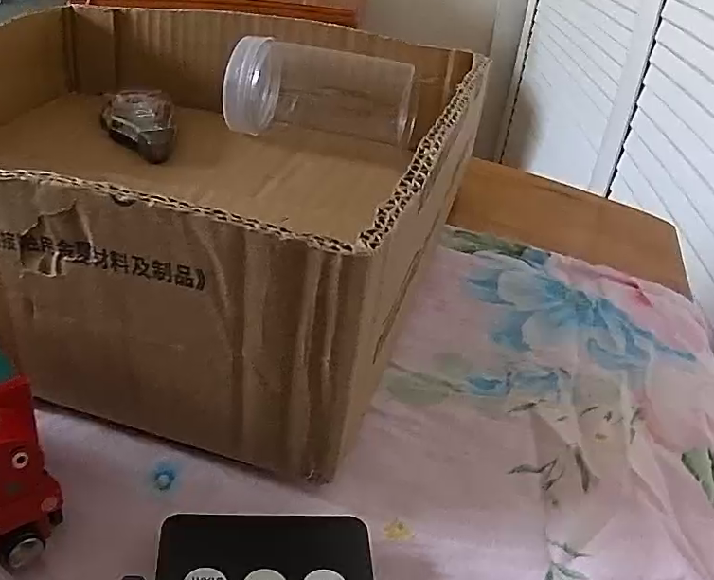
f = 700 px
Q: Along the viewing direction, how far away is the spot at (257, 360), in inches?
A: 6.5 in
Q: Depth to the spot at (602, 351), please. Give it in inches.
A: 10.4 in
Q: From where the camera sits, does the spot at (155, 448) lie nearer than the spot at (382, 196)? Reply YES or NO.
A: YES
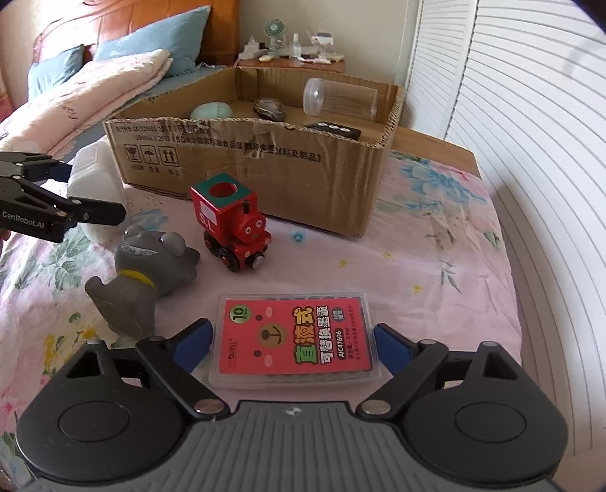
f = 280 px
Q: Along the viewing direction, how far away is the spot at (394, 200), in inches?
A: 9.6 in
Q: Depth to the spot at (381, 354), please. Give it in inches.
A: 4.7 in
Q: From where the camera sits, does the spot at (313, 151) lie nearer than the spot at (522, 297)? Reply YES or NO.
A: YES
